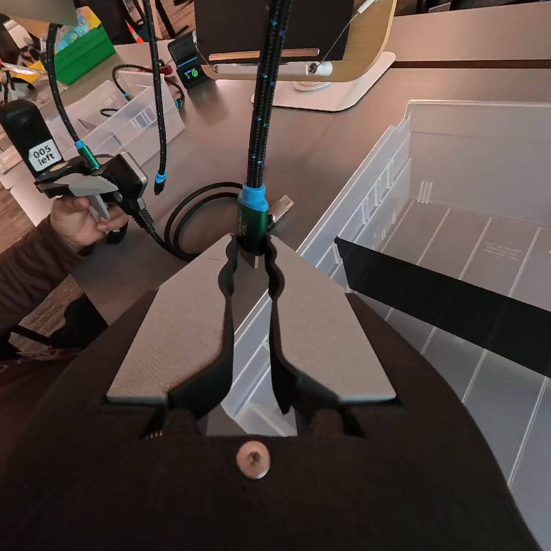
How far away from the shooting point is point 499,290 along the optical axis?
251 millimetres

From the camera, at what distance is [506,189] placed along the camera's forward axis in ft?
0.86

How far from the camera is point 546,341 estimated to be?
0.602ft

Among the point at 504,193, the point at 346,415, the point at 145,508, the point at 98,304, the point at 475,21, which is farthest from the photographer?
the point at 475,21

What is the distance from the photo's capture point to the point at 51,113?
96.7 cm

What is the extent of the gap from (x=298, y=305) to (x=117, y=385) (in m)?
0.05

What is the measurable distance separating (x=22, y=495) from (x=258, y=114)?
11.2 cm

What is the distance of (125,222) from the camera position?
0.41 meters

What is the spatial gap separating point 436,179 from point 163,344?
305mm

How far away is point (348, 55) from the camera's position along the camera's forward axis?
1.120ft

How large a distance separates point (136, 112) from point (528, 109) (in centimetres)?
54.1

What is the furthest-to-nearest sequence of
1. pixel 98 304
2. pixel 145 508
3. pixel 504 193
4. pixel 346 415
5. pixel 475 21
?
pixel 475 21 > pixel 98 304 > pixel 504 193 > pixel 346 415 > pixel 145 508

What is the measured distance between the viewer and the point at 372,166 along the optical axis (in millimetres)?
233

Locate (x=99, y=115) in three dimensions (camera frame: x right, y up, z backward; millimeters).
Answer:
(-405, 366, -605)

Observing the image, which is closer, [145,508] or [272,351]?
[145,508]

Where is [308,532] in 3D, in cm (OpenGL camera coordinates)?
(0.4, -3.8, -4.4)

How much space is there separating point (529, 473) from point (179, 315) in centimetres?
23.8

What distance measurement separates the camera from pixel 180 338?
0.252 ft

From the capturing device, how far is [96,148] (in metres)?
0.47

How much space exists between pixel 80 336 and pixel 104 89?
0.54 metres

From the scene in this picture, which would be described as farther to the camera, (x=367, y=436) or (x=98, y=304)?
(x=98, y=304)

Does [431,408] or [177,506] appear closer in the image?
[177,506]

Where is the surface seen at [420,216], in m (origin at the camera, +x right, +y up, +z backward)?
(0.148, 0.063, -0.309)
